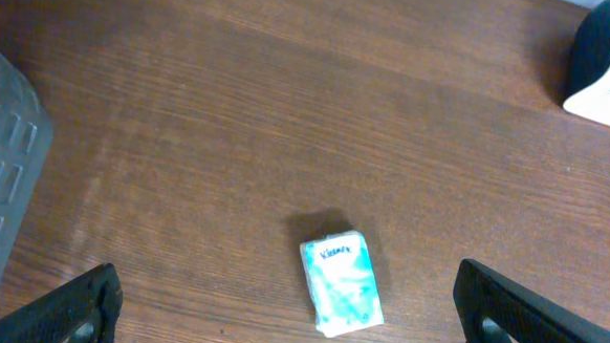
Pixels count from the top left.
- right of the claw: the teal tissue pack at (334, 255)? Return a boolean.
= True
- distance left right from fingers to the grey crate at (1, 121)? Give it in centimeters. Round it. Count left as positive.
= +18
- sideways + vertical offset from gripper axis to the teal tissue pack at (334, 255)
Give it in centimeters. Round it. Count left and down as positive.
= [-4, +12]
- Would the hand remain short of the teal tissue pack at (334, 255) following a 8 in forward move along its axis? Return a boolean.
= False
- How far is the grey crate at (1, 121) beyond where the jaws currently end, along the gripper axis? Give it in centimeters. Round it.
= 13
